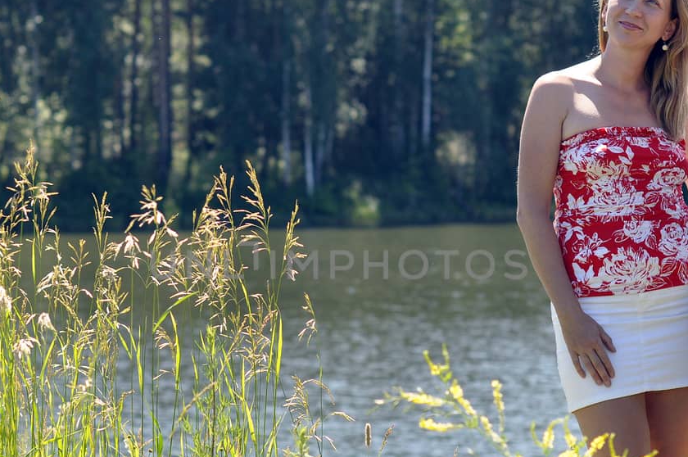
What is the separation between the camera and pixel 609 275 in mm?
6118

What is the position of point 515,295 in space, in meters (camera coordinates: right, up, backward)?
(2.58, -1.00, -40.44)

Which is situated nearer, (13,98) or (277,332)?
(277,332)

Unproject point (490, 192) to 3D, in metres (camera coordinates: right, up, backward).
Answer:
(3.68, 0.92, -67.78)

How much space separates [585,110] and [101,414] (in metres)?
1.31

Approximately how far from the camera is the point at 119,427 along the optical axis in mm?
6064

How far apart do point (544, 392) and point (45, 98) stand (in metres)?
41.9

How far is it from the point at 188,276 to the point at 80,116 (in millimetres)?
58857

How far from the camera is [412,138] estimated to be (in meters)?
71.2

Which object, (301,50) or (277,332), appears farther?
(301,50)

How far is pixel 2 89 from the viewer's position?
63.3 metres

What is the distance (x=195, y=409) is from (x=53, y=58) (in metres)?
59.0

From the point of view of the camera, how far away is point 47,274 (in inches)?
243

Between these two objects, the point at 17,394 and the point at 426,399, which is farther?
the point at 17,394

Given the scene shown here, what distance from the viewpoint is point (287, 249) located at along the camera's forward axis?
18.6ft

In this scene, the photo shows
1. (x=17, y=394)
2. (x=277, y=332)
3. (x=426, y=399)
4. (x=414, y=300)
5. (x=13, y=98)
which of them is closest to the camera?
(x=426, y=399)

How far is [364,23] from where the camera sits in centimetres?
6970

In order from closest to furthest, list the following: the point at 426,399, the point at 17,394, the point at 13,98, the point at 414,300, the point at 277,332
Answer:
1. the point at 426,399
2. the point at 17,394
3. the point at 277,332
4. the point at 414,300
5. the point at 13,98

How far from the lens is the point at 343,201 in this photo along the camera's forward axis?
65513 mm

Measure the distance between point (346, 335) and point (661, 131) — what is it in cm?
2641

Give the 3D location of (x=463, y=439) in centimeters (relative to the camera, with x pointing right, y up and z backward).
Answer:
(93, -164, -2089)

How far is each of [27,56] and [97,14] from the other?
3.24 meters

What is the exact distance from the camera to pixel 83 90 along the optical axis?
210 feet
